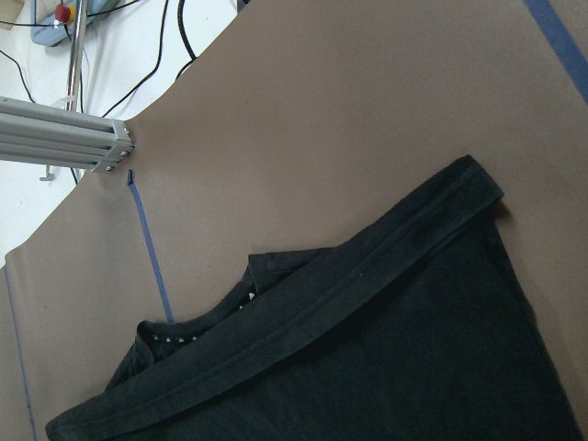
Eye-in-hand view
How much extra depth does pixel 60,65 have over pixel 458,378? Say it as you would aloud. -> Fifty-seven centimetres.
